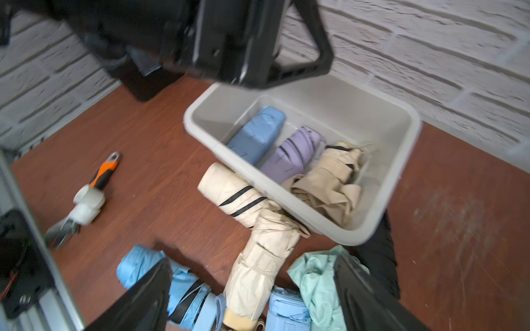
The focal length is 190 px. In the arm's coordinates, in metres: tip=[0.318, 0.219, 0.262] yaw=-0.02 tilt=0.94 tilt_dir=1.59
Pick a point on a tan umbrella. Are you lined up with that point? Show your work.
Tan umbrella: pixel (264, 258)
Spot straight below the gripper: (263, 265)
Error right in the picture: about 0.002 m
Error up in the picture: about 0.009 m
Picture right, in the arm's axes = (cos(yaw), sin(yaw)) = (cos(-0.02), sin(-0.02)) = (1.000, -0.020)
Picture up, in the arm's axes = (-sin(yaw), cos(yaw)) = (0.020, 1.000)
Move = error right * picture right + error up * picture up = 0.002 * (1.000, -0.020) + 0.009 * (0.020, 1.000) = (0.002, 0.009) m
New position = tip + move = (0.318, 0.219) + (0.002, 0.009) = (0.320, 0.228) m
Length of the move = sqrt(0.002^2 + 0.009^2) = 0.009 m
Lined up (within 0.02 m)? 0.009 < 0.02, so yes
